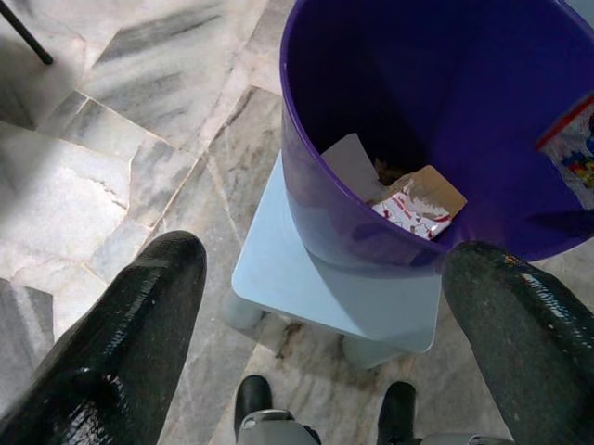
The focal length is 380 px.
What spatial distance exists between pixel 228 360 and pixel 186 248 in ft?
2.245

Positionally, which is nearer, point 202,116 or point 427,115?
point 427,115

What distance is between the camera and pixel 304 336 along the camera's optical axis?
75.0cm

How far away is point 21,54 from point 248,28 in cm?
55.6

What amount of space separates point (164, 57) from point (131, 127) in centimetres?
21.9

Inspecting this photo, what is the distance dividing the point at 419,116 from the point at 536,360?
447 mm

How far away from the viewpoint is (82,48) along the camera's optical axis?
0.934 meters

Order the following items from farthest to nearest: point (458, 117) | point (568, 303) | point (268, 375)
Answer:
point (268, 375) > point (458, 117) > point (568, 303)

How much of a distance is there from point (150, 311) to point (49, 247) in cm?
83.3

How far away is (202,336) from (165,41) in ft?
2.459

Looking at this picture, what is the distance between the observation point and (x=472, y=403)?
750mm

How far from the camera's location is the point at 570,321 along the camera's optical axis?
6.4cm

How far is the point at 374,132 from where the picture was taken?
505 mm

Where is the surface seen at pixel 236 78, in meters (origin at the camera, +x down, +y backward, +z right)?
(-0.360, -0.958, -0.161)

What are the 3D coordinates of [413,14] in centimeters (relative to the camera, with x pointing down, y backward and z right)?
(-19.9, -36.3, 11.1)

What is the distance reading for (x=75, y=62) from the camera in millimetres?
918

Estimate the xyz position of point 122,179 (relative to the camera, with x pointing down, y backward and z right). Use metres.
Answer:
(-0.088, -0.822, -0.388)

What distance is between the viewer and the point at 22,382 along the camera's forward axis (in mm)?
659

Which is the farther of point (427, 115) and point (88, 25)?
point (88, 25)

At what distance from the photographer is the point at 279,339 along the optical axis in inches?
29.18

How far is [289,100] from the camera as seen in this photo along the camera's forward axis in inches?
9.61

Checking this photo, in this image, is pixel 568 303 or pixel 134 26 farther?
pixel 134 26

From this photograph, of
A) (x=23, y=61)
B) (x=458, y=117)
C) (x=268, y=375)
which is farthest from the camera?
(x=23, y=61)
